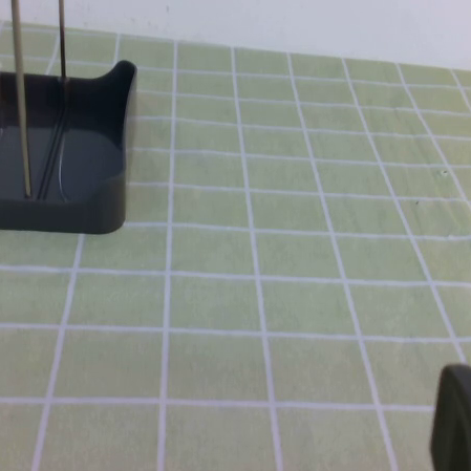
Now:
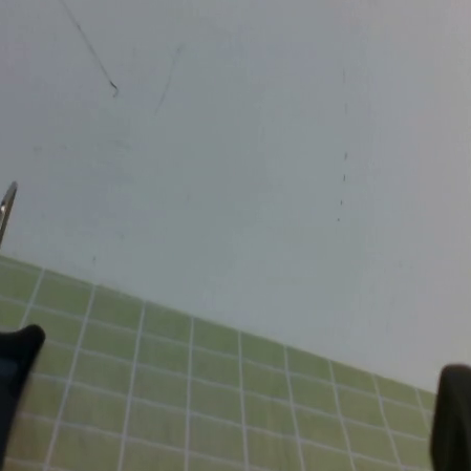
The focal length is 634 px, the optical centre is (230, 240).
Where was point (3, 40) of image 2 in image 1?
out of view
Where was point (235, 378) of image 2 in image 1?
[348, 96]
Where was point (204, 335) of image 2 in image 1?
[303, 66]
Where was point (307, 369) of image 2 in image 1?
[426, 80]
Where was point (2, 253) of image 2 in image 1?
[73, 26]
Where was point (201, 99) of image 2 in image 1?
out of view
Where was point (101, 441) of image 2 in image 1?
[220, 160]
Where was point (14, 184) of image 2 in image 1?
out of view
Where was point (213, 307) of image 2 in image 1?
[307, 37]
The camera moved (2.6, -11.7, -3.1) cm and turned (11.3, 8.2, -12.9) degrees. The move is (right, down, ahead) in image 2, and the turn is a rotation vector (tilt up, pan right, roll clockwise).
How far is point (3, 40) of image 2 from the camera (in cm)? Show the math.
Same point in image 1: out of view, so can't triangulate
Depth by eye ≈ 48.0 cm
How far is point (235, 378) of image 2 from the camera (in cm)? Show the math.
Same point in image 1: (348, 96)
Lens distortion: small
Without the rotation = (348, 96) rotated by (-11.3, -8.2, 12.9) degrees = (269, 243)
Disparity in y = 243 − 378 = -135 px
Pixels from centre = 243 − 240 = 3 px
Depth = (focal length × move down − pixels from centre × move ahead) / disparity = (634 × (-11.7) − 3 × (-3.1)) / (-135) = (-7417.8 − (-9.3)) / (-135) = -7408.5 / (-135) = 54.9 cm
